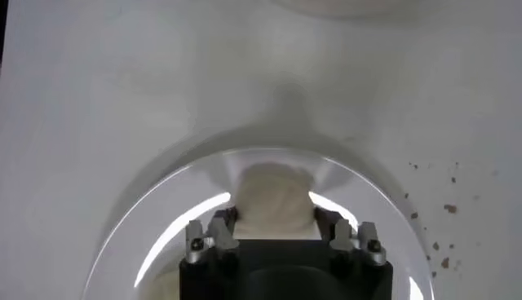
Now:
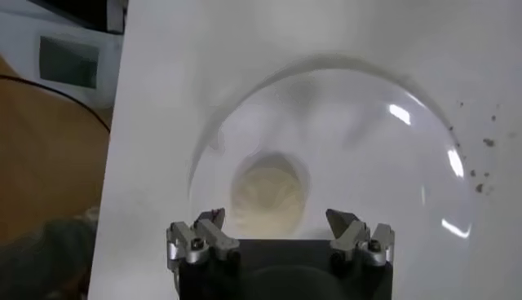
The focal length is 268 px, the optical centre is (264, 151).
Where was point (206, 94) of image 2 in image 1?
[107, 180]
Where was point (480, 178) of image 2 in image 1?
[445, 251]
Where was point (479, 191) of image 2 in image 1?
[446, 266]
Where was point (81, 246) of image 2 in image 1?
out of view
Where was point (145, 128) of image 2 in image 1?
[31, 226]
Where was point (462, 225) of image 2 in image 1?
out of view
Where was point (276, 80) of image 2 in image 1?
[191, 156]
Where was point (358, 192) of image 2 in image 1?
hidden
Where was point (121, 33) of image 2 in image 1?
hidden
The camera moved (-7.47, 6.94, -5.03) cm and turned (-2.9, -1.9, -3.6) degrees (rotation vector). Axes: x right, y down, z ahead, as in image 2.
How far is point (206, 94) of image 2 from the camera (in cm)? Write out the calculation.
In image 1: (107, 180)
Lens distortion: small
Without the rotation = (107, 180) rotated by (2.9, 1.9, 3.6) degrees = (118, 157)
Shift in x = 118 − 206 = -88 px
Pixels from centre = 118 − 264 = -146 px
Depth = (focal length × move right − pixels from centre × move ahead) / shift = (268 × (-7.47) − (-146) × (-5.03)) / (-88) = (-2001.96 − 734.38) / (-88) = -2736.34 / (-88) = 31.1 cm
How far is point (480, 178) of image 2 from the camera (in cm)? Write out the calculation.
In image 1: (445, 251)
Lens distortion: small
Without the rotation = (445, 251) rotated by (2.9, 1.9, 3.6) degrees = (448, 249)
Shift in y = 249 − 178 = 71 px
Pixels from centre = 249 − 151 = 98 px
Depth = (focal length × move down − pixels from centre × move ahead) / shift = (268 × 6.94 − 98 × (-5.03)) / 71 = (1859.92 − (-492.94)) / 71 = 2352.86 / 71 = 33.1 cm
